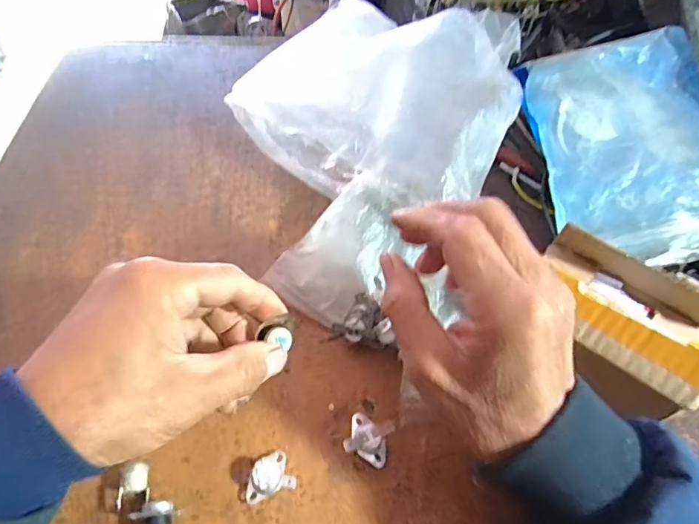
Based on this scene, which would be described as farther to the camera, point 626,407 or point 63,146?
point 63,146

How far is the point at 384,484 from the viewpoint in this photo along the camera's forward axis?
293 millimetres

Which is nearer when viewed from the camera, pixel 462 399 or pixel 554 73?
pixel 462 399

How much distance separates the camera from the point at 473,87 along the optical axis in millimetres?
380

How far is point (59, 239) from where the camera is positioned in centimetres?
36.9

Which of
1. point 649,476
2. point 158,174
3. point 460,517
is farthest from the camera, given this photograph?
point 158,174

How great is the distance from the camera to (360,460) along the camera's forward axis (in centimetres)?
29.8

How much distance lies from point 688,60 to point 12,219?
591 millimetres

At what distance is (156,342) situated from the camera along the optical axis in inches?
8.29

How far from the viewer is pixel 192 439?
29.4cm

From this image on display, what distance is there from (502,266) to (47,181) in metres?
0.38

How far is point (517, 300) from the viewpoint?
205 millimetres

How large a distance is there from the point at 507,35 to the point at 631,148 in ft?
0.53

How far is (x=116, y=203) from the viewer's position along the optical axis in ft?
1.29

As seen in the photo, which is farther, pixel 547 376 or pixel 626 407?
pixel 626 407

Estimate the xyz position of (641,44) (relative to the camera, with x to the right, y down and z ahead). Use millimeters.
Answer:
(255, -192, 432)

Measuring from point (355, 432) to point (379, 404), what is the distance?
0.088 ft

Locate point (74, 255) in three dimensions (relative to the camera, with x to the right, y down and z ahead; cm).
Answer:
(-21.6, -0.5, 36.2)

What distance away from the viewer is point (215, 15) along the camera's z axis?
203.4 centimetres

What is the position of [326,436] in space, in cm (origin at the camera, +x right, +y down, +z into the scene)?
(-1.5, 10.7, 30.5)

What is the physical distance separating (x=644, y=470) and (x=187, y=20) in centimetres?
222.8

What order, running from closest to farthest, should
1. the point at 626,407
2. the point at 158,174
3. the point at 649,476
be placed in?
the point at 649,476 < the point at 626,407 < the point at 158,174

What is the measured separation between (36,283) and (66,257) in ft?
0.09
